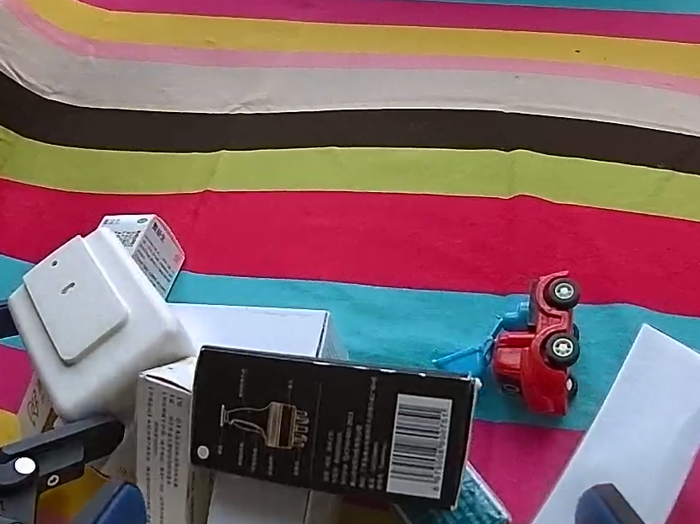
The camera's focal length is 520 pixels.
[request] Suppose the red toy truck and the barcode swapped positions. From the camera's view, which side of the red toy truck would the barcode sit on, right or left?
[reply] right
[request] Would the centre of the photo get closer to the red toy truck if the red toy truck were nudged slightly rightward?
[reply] no
